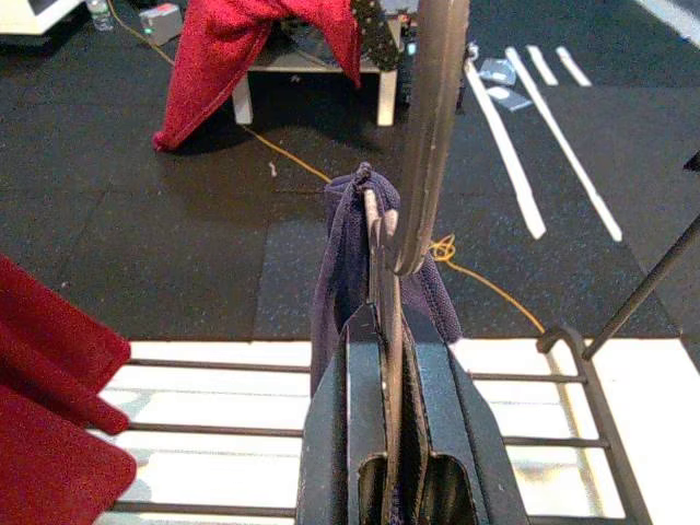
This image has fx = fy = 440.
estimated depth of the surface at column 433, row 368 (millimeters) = 79
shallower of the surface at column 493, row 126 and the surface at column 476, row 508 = surface at column 476, row 508
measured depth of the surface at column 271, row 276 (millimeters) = 1015
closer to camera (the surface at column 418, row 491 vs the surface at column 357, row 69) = surface at column 418, row 491
